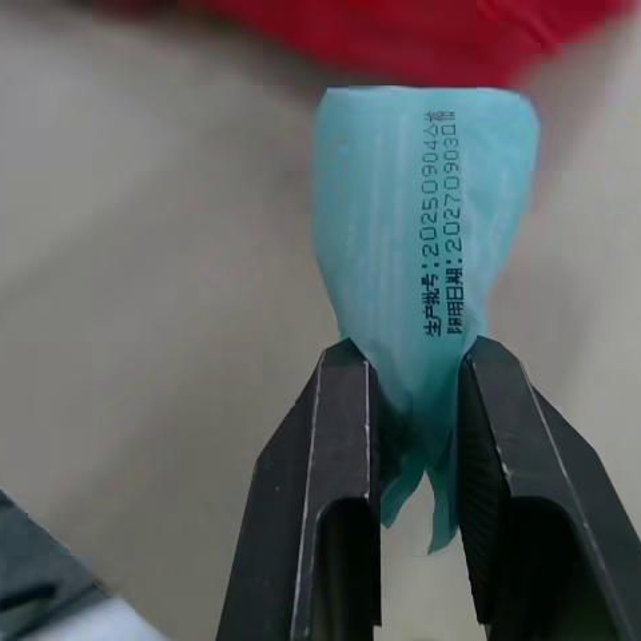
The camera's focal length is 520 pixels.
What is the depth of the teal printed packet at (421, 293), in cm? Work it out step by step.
Physical span ~ 7.3 cm
Edge pixels: (415, 491), (428, 88)
Span in the image = sqrt((428 - 415)**2 + (491 - 88)**2) = 403 px
Depth = focal length * physical span / span in the image = 520 * 7.3 / 403 = 9.4 cm
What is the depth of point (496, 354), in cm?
7.8
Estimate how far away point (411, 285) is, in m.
0.083
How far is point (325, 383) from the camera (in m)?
0.073
